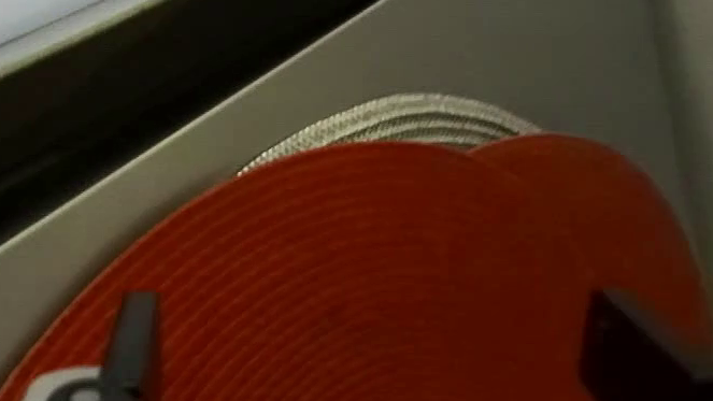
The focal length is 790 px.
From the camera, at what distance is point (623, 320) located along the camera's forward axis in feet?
0.504

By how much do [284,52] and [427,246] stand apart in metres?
0.089

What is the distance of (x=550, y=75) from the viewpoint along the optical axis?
1.322 feet

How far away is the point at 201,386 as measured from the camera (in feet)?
0.767

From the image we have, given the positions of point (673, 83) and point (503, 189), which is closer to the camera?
point (503, 189)

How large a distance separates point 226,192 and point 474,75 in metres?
0.160

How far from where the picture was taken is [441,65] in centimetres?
34.2

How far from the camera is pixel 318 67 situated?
0.958 ft

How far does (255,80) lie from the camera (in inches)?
10.78

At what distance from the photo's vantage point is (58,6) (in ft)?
1.713

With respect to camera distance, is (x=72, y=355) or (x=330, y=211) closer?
(x=72, y=355)

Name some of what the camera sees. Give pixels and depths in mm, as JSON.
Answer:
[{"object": "silvery mat", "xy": [412, 119], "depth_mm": 318}]

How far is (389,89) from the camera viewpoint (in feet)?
1.046

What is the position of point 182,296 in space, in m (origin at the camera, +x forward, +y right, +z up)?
(0.229, -0.052, -0.029)

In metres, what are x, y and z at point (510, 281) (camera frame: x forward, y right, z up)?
(0.339, 0.062, -0.034)

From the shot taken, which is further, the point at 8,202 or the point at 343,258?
the point at 343,258

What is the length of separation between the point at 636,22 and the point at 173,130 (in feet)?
1.013

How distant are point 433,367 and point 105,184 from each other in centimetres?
15.0
